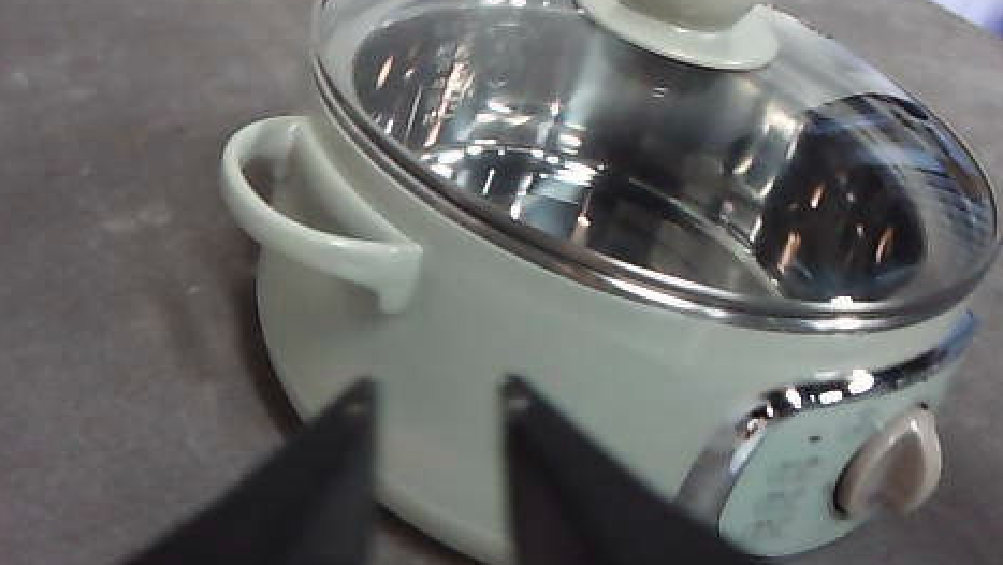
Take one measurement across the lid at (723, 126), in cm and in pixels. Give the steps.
Actual size ≈ 23.5 cm
Edges: (322, 3), (995, 210)
Size in pixels = √((995 - 322)² + (210 - 3)²) = 704 px
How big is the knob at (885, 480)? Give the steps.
Actual size ≈ 3.5 cm
Edges: (847, 514), (937, 434)
Size in pixels = √((937 - 847)² + (514 - 434)²) = 120 px
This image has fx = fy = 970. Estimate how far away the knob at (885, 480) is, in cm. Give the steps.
Depth = focal length · actual size / size in pixels = 970 · 3.5 / 120 = 28.3 cm
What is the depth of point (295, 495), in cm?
9.6
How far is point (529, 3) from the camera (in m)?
0.419
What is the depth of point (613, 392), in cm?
26.2
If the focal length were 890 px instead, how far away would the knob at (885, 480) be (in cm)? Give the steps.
Depth = focal length · actual size / size in pixels = 890 · 3.5 / 120 = 26.0 cm
